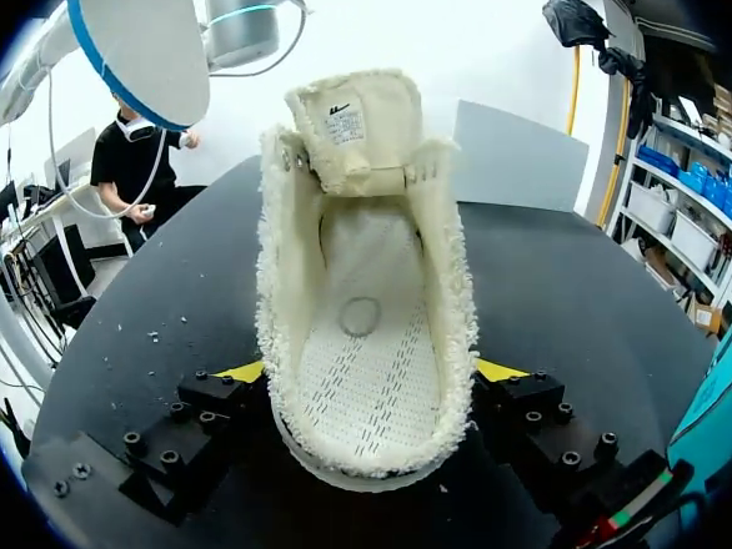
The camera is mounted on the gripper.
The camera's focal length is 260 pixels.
Could you estimate how far the upturned tongue seen at (354,122) is from the camera? Use inches. Tell me briefly.
=> The depth is 5.9 inches.
Could you estimate how far pixel (307,125) is from the camera? Use inches. Tell me briefly.
=> The depth is 5.0 inches.
Could you estimate how far pixel (205,127) is from the camera? Use inches. Tell me briefly.
=> The depth is 42.6 inches.
Could you estimate how far pixel (475,293) is from the camera? Use inches. Tell me briefly.
=> The depth is 7.0 inches.
